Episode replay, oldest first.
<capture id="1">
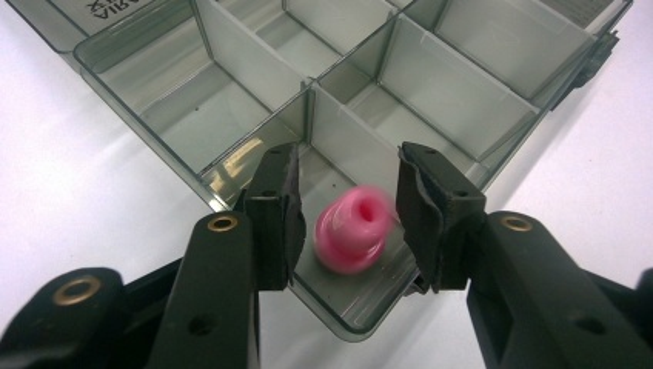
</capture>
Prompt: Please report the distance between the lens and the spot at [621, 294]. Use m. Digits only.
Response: 0.061

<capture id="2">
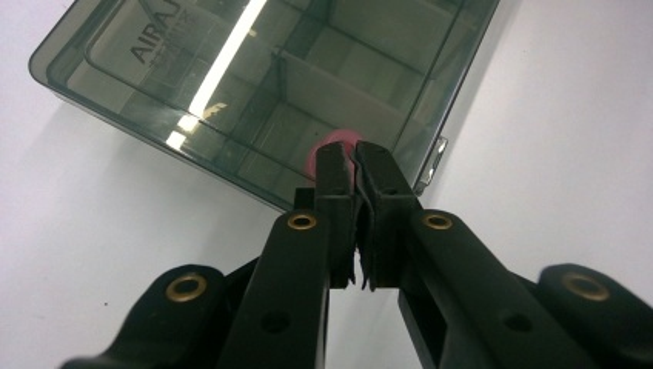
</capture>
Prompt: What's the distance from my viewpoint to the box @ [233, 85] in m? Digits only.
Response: 0.119

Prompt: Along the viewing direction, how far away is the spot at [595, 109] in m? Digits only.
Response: 0.179

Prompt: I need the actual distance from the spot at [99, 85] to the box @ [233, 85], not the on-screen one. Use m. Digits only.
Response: 0.044

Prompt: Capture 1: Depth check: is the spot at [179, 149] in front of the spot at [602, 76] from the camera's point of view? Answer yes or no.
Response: yes

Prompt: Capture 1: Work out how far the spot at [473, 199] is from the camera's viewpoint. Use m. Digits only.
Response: 0.072

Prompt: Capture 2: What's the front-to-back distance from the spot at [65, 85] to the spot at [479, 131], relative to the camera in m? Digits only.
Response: 0.059

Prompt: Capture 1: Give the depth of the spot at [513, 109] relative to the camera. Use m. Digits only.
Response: 0.119

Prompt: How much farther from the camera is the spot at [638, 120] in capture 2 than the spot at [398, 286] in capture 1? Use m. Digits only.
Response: 0.093

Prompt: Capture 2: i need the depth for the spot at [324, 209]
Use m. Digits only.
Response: 0.085

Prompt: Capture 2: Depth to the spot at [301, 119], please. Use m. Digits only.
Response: 0.156

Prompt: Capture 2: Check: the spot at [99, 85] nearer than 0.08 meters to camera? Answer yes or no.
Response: no

